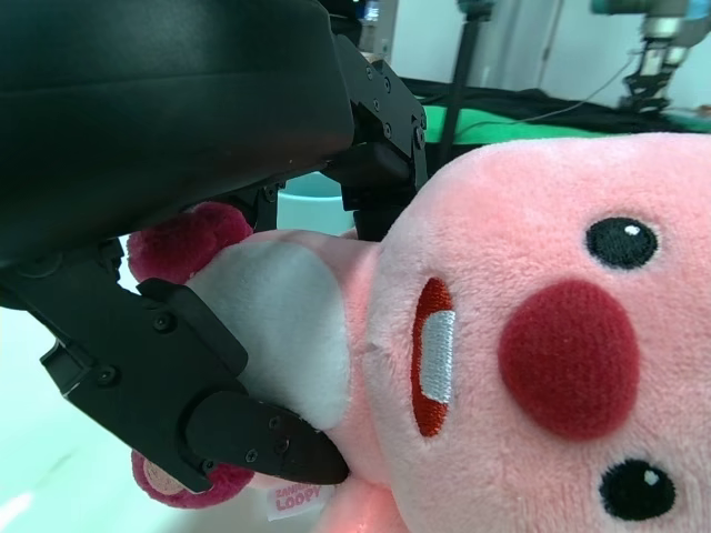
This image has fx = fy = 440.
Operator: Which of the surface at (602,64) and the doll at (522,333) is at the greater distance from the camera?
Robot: I think the surface at (602,64).
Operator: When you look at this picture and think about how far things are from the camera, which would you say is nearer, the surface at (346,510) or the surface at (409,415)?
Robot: The surface at (409,415), it seems.
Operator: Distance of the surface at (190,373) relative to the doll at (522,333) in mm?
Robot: ~62 millimeters
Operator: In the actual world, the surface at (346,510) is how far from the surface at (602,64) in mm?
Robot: 1865 millimeters
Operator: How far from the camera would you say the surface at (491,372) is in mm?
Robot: About 71 millimeters.
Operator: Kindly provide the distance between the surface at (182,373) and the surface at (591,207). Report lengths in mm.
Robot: Best guess: 78 millimeters.
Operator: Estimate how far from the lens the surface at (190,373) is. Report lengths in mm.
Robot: Roughly 86 millimeters from the viewpoint.
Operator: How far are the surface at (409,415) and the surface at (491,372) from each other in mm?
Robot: I get 17 millimeters.
